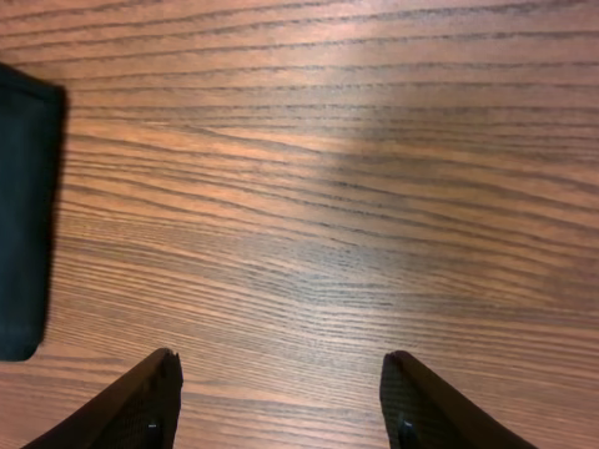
Tell me the distance from the camera to the surface at <398, 309>. Use m. Reply in plain English.
From the lens, the surface at <398, 309> is about 0.213 m away.

Compute the depth of the surface at <126, 43> in camera coordinates. Use m. Reply in plain English.
The surface at <126, 43> lies at roughly 0.188 m from the camera.

Estimate the distance that separates the surface at <361, 231> and the surface at <338, 176>. Use m. Reply in plain English.
As the crow flies, the surface at <361, 231> to the surface at <338, 176> is 0.030 m.

Please report the distance between the lens and the surface at <513, 71>. Use m. Reply in plain English.
The depth of the surface at <513, 71> is 0.162 m.

Tell me the distance from the viewpoint to the surface at <338, 176>. Use m. Reply in plain English.
In camera coordinates, the surface at <338, 176> has a depth of 0.192 m.

Of the surface at <361, 231> and the surface at <109, 353>, which has the smaller depth? Reply in plain English.
Of the two, the surface at <361, 231> and the surface at <109, 353>, the one nearest the camera is the surface at <361, 231>.

What's the range from the camera to the surface at <101, 356>? Use m. Reply in plain English.
Relative to the camera, the surface at <101, 356> sits at a depth of 0.278 m.

